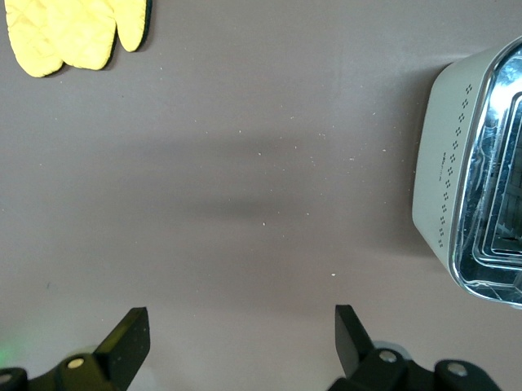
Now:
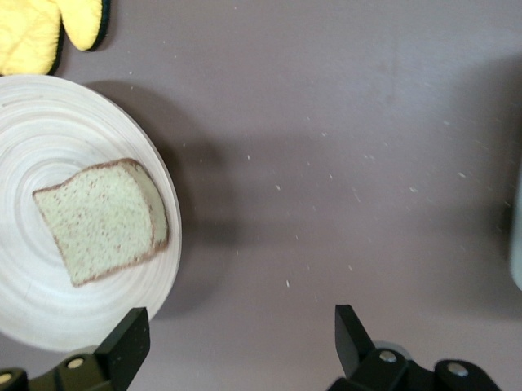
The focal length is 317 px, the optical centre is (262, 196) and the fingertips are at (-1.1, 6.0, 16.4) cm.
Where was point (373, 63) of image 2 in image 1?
[326, 71]
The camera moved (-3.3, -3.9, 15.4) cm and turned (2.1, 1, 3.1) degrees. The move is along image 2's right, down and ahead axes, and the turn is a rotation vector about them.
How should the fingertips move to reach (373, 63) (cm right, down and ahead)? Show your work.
Match in image 1: (326, 71)
Lens distortion: small
Without the rotation = (326, 71) rotated by (-2.1, -1, -3.1) degrees = (313, 82)
Disparity in x = 313 − 373 = -60 px
Pixels from centre = 313 − 262 = 51 px
Depth = (focal length × move right − pixels from centre × move ahead) ÷ disparity = (317 × (-3.3) − 51 × 15.4) ÷ (-60) = (-1046.1 − 785.4) ÷ (-60) = -1831.5 ÷ (-60) = 30.5 cm
Right of the camera = (x − centre x) × depth ÷ focal length = (373 − 262) × 30.5 ÷ 317 = 10.7 cm
Down from the camera = (y − centre y) × depth ÷ focal length = (63 − 196) × 30.5 ÷ 317 = -12.8 cm
Offset = (right, down, depth) − fingertips = (10.7, -12.8, 30.5) − (-1.1, 6.0, 16.4) = (11.8, -18.8, 14.1) cm
Is that point where the fingertips would close? no
